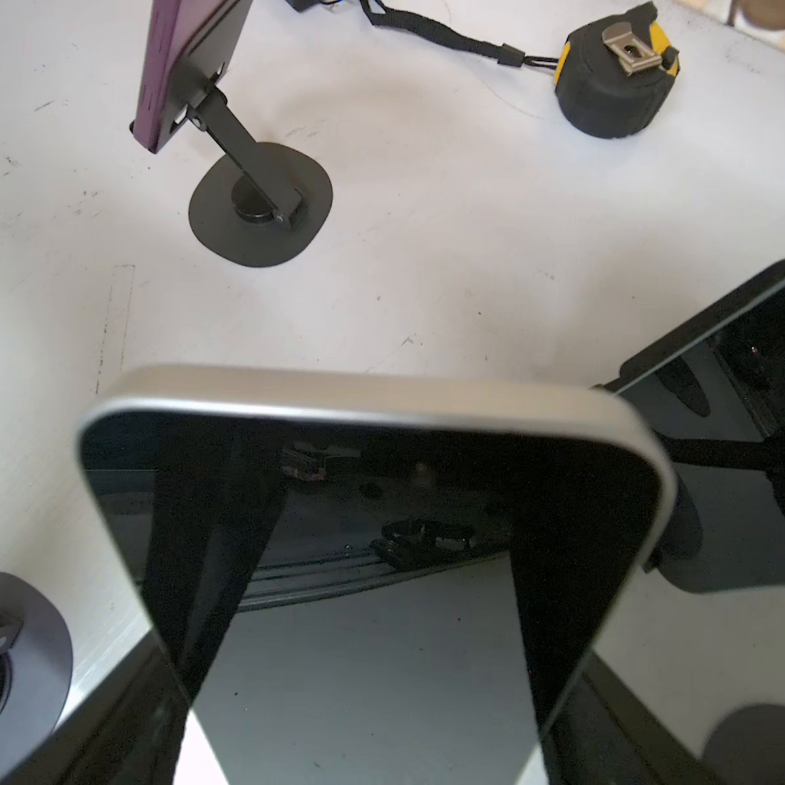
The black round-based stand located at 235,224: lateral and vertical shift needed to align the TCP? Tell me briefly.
The offset is 7.2 centimetres to the left and 4.7 centimetres up.
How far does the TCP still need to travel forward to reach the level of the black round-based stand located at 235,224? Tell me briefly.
It's 21.1 centimetres.
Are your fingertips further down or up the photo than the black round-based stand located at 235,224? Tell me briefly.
The fingertips are further down in the photo.
